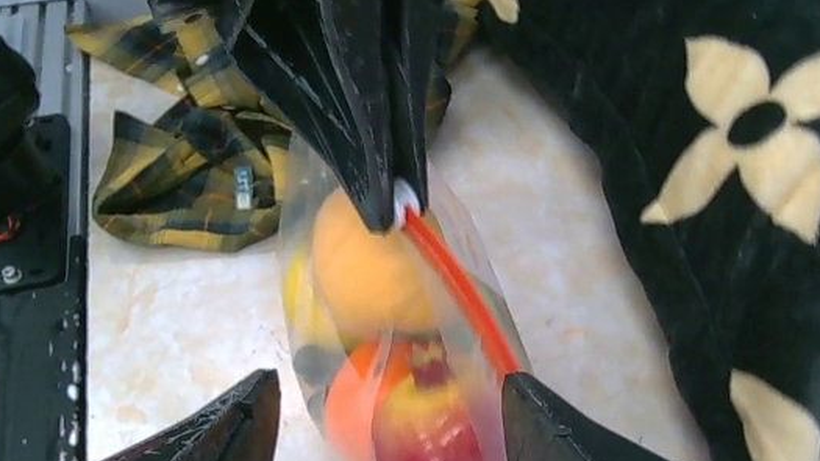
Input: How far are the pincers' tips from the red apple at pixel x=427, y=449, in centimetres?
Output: 8 cm
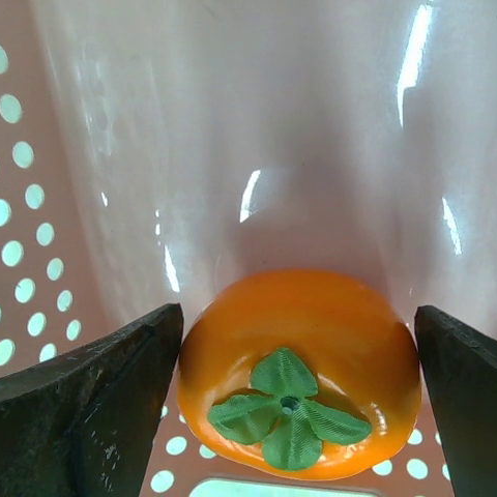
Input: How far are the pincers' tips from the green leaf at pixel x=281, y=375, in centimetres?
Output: 4 cm
